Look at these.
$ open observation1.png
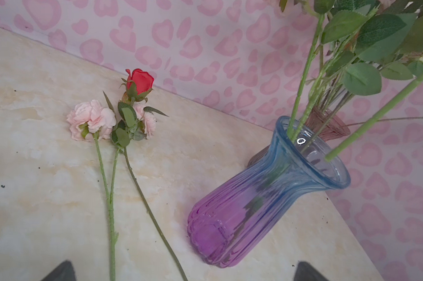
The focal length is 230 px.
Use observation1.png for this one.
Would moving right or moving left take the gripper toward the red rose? left
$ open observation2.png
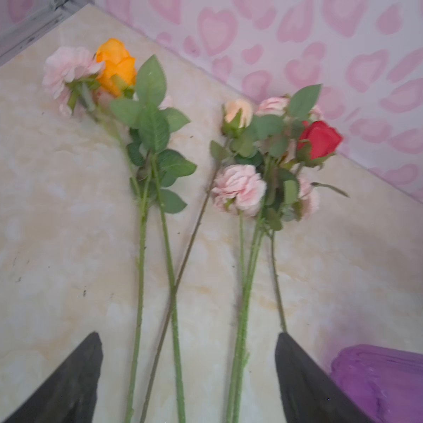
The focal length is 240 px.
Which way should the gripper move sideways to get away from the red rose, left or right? left
